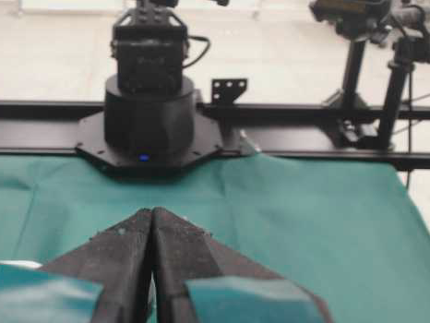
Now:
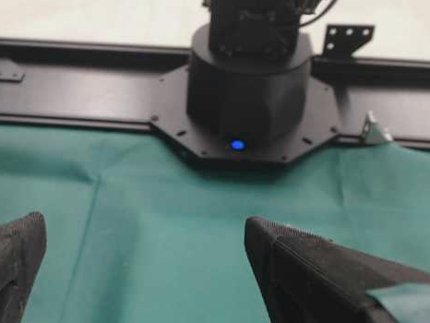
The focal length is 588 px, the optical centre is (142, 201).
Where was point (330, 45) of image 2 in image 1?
[216, 95]
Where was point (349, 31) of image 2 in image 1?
[229, 84]
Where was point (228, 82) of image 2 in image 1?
[133, 109]
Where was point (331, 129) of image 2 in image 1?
[215, 146]
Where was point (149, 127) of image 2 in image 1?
[75, 151]
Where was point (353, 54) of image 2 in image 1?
[234, 102]
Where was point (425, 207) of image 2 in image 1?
[285, 191]
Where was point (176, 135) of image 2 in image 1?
[97, 153]
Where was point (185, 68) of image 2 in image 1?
[103, 112]
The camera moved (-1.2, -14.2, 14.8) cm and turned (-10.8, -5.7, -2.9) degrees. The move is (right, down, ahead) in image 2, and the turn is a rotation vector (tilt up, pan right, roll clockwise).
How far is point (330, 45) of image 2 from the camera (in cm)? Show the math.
In image 1: (216, 95)
Lens distortion: small
Without the rotation = (216, 95) rotated by (10.8, 5.7, 2.9) degrees = (291, -22)
Parallax in y = -22 - 45 = -67 px
Pixels from centre = -22 - 201 = -223 px
Depth = (focal length · move down - pixels from centre · move ahead) / parallax = (588 · (-14.2) - (-223) · 14.8) / (-67) = (-8349.6 - (-3300.4)) / (-67) = -5049.2 / (-67) = 75.4 cm
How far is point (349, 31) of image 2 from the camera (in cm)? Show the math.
In image 1: (229, 84)
Lens distortion: small
Without the rotation = (229, 84) rotated by (10.8, 5.7, 2.9) degrees = (306, -35)
Parallax in y = -35 - 31 = -66 px
Pixels from centre = -35 - 201 = -236 px
Depth = (focal length · move down - pixels from centre · move ahead) / parallax = (588 · (-14.2) - (-236) · 14.8) / (-66) = (-8349.6 - (-3492.8)) / (-66) = -4856.8 / (-66) = 73.6 cm
